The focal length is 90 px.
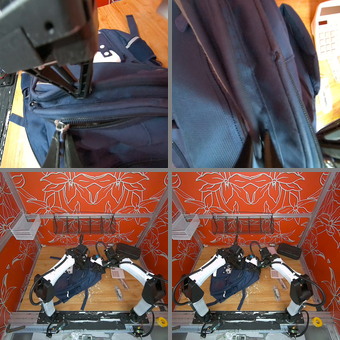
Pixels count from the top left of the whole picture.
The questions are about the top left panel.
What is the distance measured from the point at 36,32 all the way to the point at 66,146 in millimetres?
75

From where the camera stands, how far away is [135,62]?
0.965ft

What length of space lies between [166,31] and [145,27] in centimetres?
6.4

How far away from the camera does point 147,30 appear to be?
0.437 meters

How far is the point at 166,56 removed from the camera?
0.378 m

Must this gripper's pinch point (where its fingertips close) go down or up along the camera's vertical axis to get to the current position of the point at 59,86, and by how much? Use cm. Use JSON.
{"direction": "up", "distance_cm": 4.5}

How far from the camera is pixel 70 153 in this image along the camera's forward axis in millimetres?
66

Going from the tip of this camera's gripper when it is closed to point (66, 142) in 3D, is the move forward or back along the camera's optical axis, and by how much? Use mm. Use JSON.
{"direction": "back", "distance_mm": 18}

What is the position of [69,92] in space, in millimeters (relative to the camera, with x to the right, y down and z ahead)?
(-18, 9, 114)

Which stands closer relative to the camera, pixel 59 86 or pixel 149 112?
pixel 59 86

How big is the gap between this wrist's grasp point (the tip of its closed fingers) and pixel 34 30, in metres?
0.090

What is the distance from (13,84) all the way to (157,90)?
0.445 metres

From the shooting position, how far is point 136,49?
0.973 ft

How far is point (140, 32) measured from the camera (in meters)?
0.436

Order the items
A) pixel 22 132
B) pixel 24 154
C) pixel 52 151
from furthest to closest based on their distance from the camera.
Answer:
pixel 22 132 → pixel 24 154 → pixel 52 151

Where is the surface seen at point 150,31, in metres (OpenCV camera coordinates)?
(0.249, -0.192, 0.432)

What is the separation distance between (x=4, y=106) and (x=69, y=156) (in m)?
0.388

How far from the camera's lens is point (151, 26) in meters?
0.445

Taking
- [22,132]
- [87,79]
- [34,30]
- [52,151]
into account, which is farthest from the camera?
[22,132]

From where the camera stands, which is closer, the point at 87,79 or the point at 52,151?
the point at 52,151

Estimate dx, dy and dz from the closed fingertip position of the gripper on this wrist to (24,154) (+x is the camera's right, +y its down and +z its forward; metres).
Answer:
(-0.150, 0.146, 0.155)

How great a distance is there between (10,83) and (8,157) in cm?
24.7

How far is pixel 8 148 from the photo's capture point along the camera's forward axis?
252 mm

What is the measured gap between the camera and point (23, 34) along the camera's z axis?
0.115 ft

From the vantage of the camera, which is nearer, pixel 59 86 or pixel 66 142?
pixel 66 142

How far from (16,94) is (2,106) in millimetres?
65

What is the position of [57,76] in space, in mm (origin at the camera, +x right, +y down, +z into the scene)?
(-30, -8, 101)
